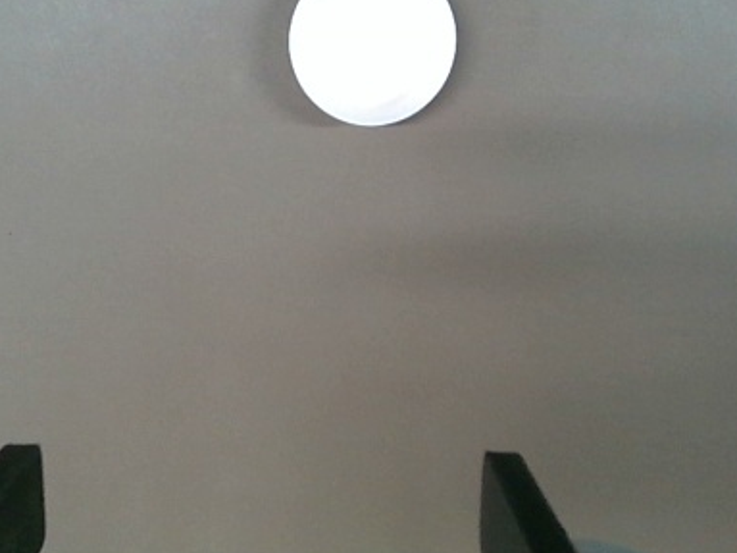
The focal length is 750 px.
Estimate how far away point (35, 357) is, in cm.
63.4
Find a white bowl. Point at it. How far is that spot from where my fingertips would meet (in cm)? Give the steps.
Where the fingertips would meet: pixel (263, 494), depth: about 16.4 cm
White bowl: pixel (374, 31), depth: about 56.5 cm
Ahead = object depth - fingertip depth = 56.5 - 16.4 = 40.1 cm
Right of the fingertips: about 5.9 cm
Down from the fingertips: about -19.9 cm
Straight-line distance = sqrt(ahead^2 + right^2 + down^2) = sqrt(40.1^2 + 5.9^2 + (-19.9)^2) = 45.2 cm
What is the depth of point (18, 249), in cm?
61.4
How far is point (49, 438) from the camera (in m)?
0.650
